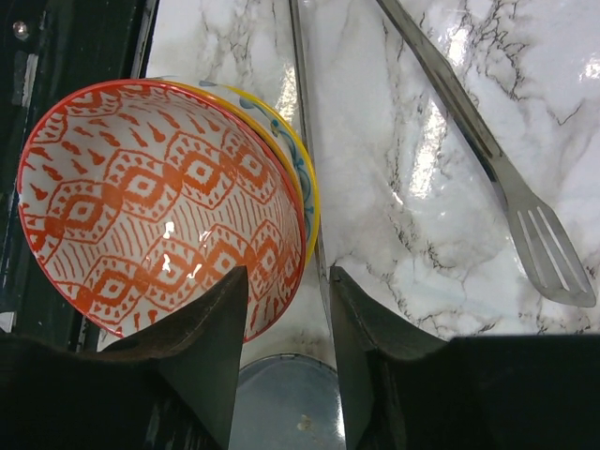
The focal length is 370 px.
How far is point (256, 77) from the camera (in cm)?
22.5
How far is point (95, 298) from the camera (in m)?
0.168
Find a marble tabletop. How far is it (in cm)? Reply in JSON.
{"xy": [441, 159], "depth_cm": 21.1}
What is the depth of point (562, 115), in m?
0.199
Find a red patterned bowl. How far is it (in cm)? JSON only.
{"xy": [160, 216], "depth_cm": 18.9}
